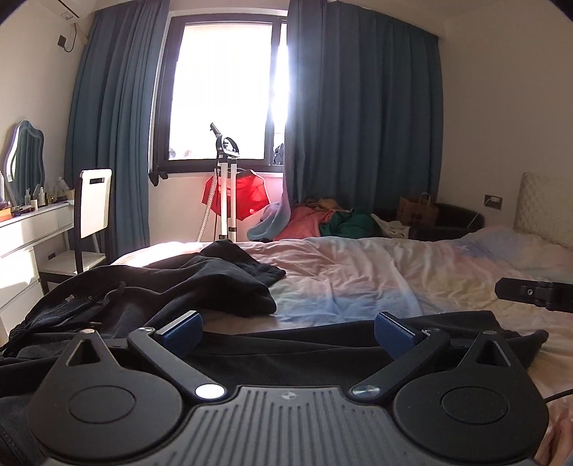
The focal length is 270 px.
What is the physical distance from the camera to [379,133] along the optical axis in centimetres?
187.7

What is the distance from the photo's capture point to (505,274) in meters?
0.760

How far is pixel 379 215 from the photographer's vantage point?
2.066 meters

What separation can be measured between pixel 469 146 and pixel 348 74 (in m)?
1.118

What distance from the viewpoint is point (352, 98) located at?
70.40 inches

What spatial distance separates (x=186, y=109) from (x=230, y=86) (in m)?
0.394

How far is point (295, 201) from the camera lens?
5.796 ft

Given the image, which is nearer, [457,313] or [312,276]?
[457,313]

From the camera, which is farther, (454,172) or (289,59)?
(454,172)

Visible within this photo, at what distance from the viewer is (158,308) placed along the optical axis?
40.5cm

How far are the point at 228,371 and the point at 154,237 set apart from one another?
1.797m

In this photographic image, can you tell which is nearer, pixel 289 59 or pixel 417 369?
pixel 417 369

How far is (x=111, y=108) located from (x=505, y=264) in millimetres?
2606

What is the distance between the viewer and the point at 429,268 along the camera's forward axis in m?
0.827

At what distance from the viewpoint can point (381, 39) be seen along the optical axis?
65.01 inches

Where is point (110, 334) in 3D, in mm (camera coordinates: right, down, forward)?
(-261, 124, 312)

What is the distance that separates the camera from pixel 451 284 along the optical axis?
720mm

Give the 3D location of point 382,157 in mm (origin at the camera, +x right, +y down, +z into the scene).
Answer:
(750, -746, 1985)

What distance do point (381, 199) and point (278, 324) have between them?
183.9 centimetres

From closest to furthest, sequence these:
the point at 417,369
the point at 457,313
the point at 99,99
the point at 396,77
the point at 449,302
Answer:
the point at 417,369 < the point at 457,313 < the point at 449,302 < the point at 99,99 < the point at 396,77

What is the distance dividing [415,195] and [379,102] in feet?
2.652

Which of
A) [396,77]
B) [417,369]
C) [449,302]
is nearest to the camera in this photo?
[417,369]

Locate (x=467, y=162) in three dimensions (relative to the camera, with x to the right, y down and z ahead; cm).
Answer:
(143.3, -70.4, 171.7)
